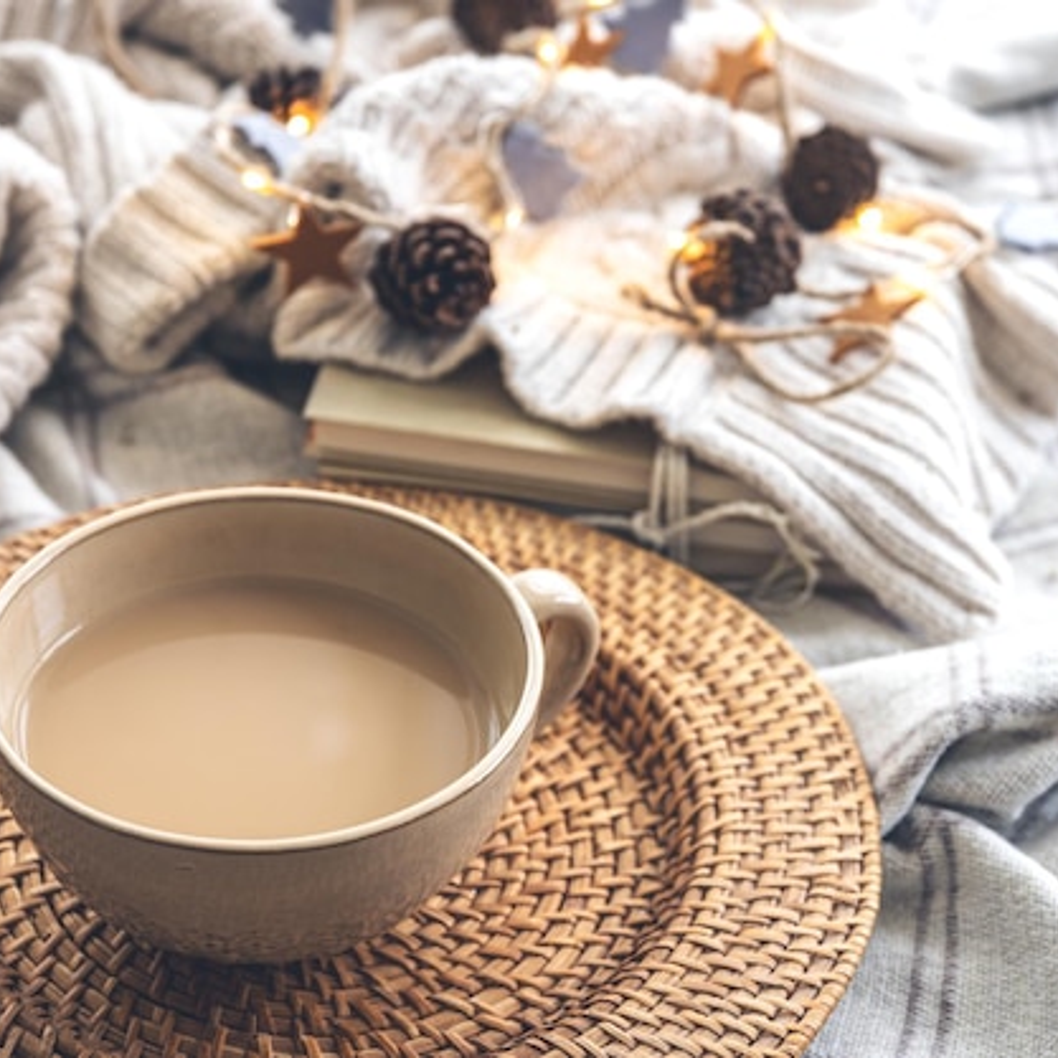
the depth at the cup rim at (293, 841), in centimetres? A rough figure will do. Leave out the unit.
59
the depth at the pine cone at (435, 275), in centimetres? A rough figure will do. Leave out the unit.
82
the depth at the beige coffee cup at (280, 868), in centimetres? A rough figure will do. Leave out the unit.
60
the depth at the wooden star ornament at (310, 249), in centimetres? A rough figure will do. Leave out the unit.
84
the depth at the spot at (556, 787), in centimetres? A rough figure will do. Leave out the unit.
72
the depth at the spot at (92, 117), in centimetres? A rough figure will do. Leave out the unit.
90
